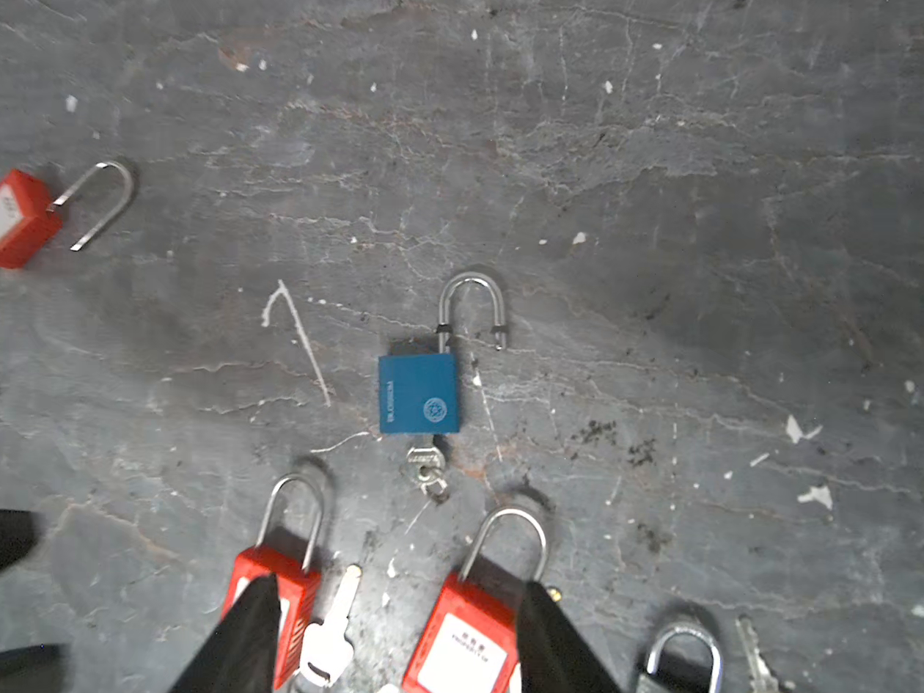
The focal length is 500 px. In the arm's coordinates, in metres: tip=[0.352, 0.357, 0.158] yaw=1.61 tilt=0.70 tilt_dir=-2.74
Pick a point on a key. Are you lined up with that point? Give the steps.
Key: pixel (425, 467)
Where the gripper would land, going straight down: (479, 489)
Offset right in the picture ≈ -0.025 m
Offset up in the picture ≈ 0.009 m
Picture right, in the arm's axes = (cos(yaw), sin(yaw)) = (cos(1.61), sin(1.61)) = (-0.039, 0.999)
Picture up, in the arm's axes = (-sin(yaw), cos(yaw)) = (-0.999, -0.039)
Move = offset right × picture right + offset up × picture up = -0.025 × (-0.039, 0.999) + 0.009 × (-0.999, -0.039) = (-0.008, -0.025) m
New position = tip + move = (0.352, 0.357) + (-0.008, -0.025) = (0.344, 0.332) m
Length of the move = √((-0.008)² + (-0.025)²) = 0.026 m
Lined up (within 0.02 m)? 0.026 ≥ 0.02, so no
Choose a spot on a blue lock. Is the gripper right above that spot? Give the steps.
Blue lock: pixel (420, 394)
Where the gripper would land, going straight down: (479, 489)
Offset right in the picture ≈ -0.023 m
Offset up in the picture ≈ 0.041 m
Picture right, in the arm's axes = (cos(yaw), sin(yaw)) = (cos(1.61), sin(1.61)) = (-0.039, 0.999)
Picture up, in the arm's axes = (-sin(yaw), cos(yaw)) = (-0.999, -0.039)
Move = offset right × picture right + offset up × picture up = -0.023 × (-0.039, 0.999) + 0.041 × (-0.999, -0.039) = (-0.040, -0.025) m
New position = tip + move = (0.352, 0.357) + (-0.040, -0.025) = (0.312, 0.332) m
Length of the move = √((-0.040)² + (-0.025)²) = 0.047 m
Lined up (within 0.02 m)? 0.047 ≥ 0.02, so no
